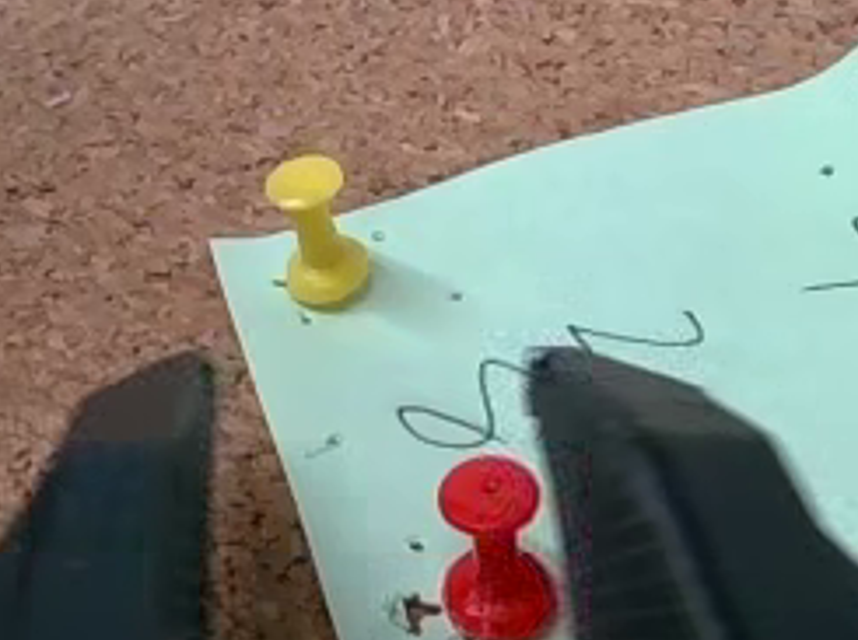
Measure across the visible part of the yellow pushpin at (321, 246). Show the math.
Actual size: about 1.4 cm
Edges: (301, 155), (335, 308)
Size in the image = sqrt((335 - 301)^2 + (308 - 155)^2) = 157 px
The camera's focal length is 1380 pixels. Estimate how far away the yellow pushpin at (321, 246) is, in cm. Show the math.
Distance from the camera = focal length * actual size / size in the image = 1380 * 1.4 / 157 = 12.3 cm
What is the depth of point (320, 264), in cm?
12.1
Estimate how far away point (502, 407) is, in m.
0.11
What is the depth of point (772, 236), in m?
0.12
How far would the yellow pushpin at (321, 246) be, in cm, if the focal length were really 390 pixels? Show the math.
Distance from the camera = focal length * actual size / size in the image = 390 * 1.4 / 157 = 3.5 cm
